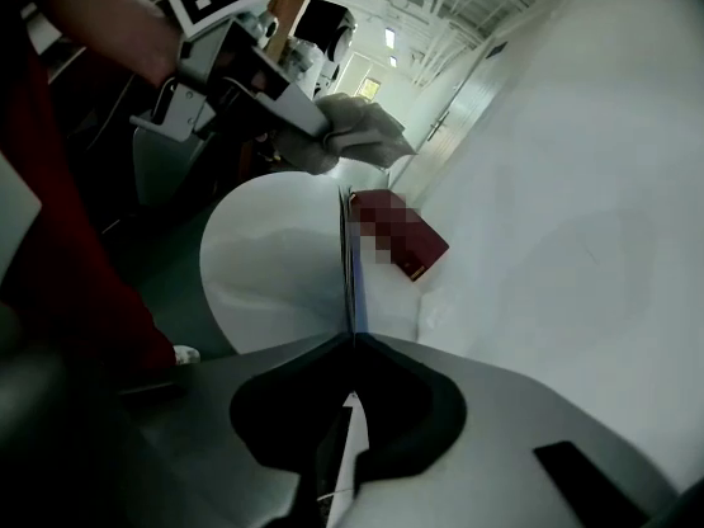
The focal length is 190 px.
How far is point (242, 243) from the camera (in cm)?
26.0
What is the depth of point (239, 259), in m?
0.240
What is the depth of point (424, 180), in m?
1.199
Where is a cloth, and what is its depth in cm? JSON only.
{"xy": [365, 135], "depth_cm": 17.5}
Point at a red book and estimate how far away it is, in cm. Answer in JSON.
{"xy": [398, 231], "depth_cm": 38.0}
